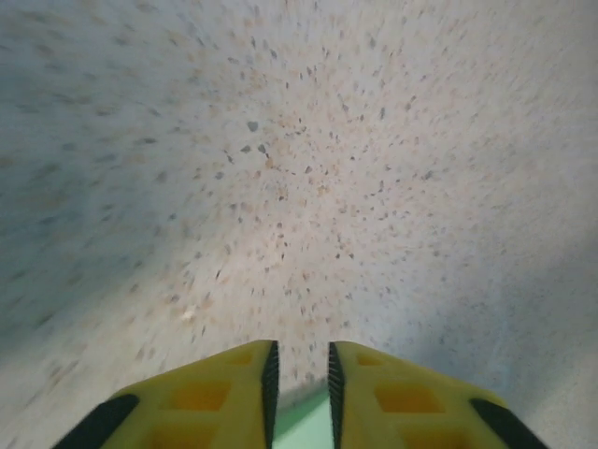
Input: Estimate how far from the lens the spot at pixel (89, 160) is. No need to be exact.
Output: Approximately 0.10 meters.
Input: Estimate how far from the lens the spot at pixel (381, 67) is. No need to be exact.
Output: Approximately 0.17 meters.
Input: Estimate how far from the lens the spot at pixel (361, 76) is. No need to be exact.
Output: Approximately 0.16 meters.
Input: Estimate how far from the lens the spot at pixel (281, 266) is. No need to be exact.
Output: Approximately 0.14 meters.
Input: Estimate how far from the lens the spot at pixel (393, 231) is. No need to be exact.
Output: Approximately 0.18 meters.
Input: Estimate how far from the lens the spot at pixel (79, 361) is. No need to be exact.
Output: Approximately 0.10 meters.
